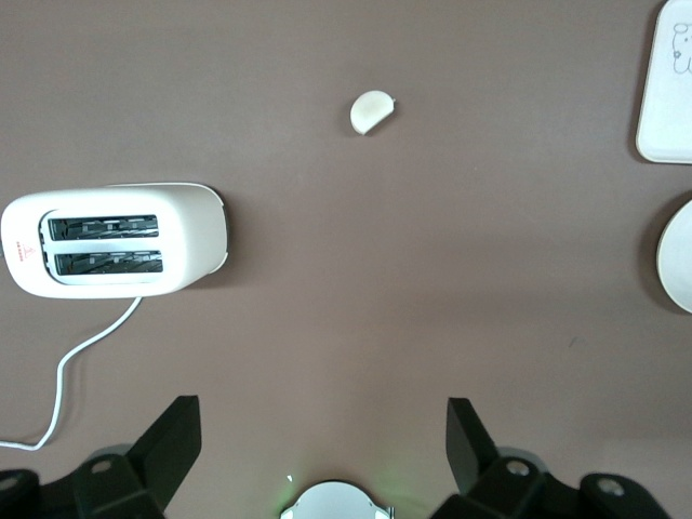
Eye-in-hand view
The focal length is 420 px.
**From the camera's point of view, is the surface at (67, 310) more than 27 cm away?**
Yes

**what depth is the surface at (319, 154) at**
61.4 cm

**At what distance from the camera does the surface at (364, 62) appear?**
58.8 cm

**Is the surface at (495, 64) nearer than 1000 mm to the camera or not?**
Yes

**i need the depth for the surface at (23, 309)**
66.6 cm

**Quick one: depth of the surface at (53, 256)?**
49.2 cm

